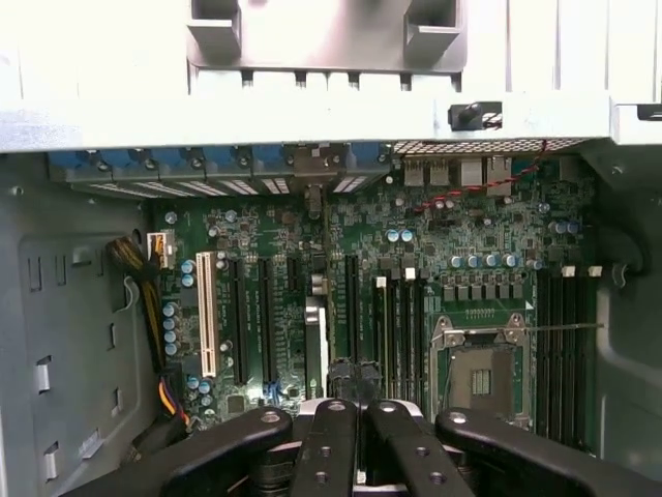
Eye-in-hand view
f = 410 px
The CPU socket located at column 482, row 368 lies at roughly 304mm from the camera.
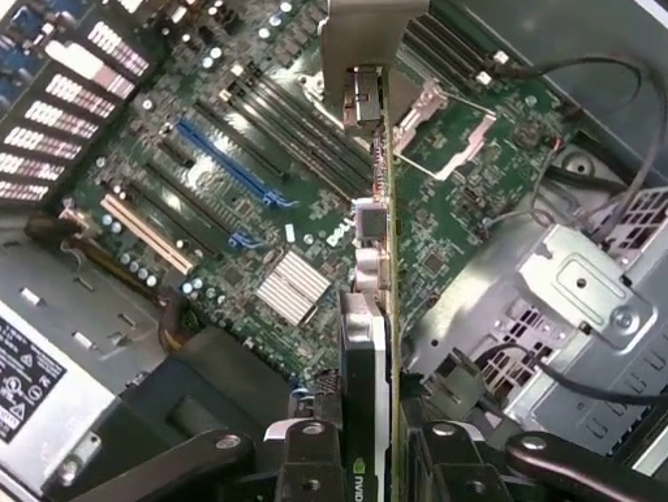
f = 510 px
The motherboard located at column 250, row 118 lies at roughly 397mm from the camera.
